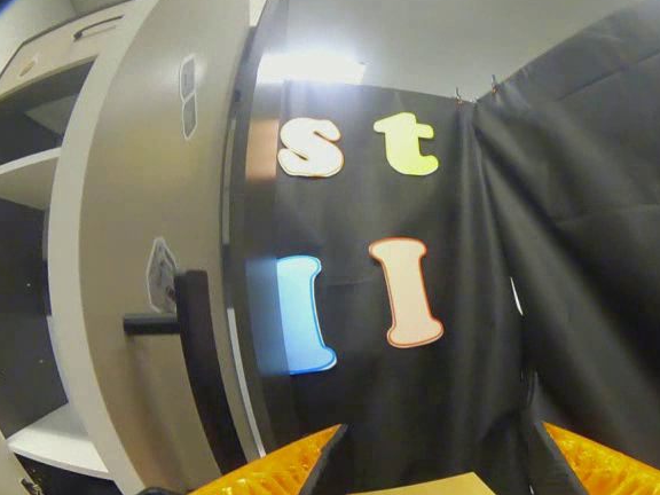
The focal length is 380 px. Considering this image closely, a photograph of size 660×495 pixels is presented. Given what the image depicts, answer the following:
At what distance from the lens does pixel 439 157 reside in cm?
108.3

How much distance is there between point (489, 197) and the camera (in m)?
1.010

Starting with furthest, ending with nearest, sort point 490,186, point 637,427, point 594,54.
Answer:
point 490,186 > point 594,54 > point 637,427

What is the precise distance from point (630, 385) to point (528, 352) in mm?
329

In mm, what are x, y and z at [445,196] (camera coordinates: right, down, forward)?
(330, -173, 1025)

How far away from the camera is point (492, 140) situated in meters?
1.044

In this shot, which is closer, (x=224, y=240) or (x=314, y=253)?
(x=224, y=240)

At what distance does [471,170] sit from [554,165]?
1.015 ft

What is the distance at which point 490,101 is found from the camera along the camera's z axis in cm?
109.9

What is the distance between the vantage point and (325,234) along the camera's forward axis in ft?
2.879

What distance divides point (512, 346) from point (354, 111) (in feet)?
2.988

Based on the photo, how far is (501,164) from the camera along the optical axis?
1.000m

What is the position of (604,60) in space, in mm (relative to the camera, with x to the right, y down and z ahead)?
(624, -569, 612)

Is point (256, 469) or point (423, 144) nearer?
point (256, 469)

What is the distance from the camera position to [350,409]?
2.487 ft

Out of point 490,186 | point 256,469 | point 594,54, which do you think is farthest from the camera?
point 490,186

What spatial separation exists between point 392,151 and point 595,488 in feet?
3.500

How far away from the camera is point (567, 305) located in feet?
2.298

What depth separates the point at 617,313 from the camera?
57.5cm

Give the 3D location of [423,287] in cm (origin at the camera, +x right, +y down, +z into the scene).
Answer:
(23.4, 11.3, 89.6)

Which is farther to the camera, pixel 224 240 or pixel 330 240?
pixel 330 240

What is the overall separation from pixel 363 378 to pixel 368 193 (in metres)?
0.531

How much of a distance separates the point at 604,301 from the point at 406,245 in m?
0.510
